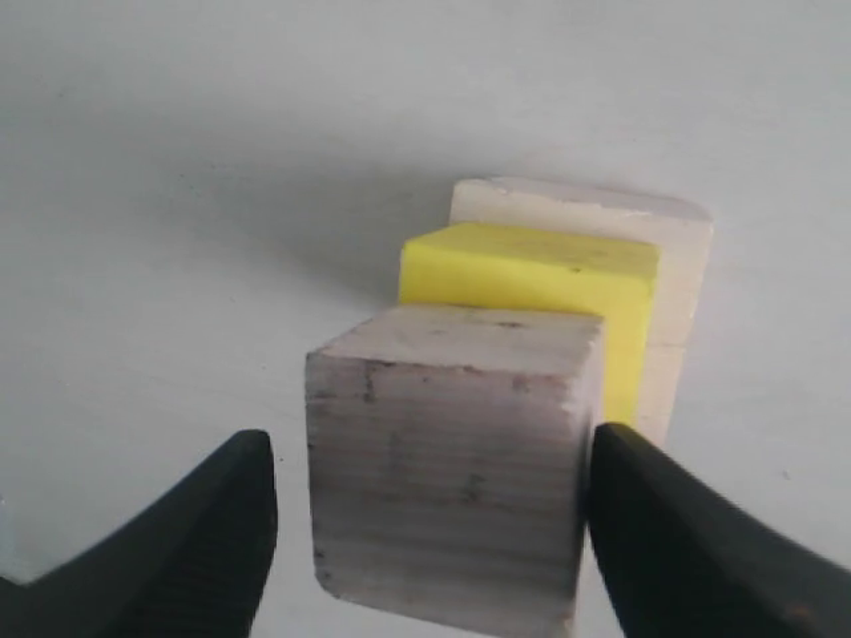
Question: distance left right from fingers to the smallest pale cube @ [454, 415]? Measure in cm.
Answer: Right 0.4 centimetres.

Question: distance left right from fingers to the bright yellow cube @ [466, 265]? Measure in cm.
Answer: Right 0.9 centimetres.

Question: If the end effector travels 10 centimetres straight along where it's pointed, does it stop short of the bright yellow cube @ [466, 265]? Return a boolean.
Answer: False

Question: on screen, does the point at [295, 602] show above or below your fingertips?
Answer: Below.

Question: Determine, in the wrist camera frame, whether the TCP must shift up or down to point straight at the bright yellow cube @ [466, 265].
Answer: Up.

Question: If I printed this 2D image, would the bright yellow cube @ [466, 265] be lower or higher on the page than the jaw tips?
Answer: Higher.

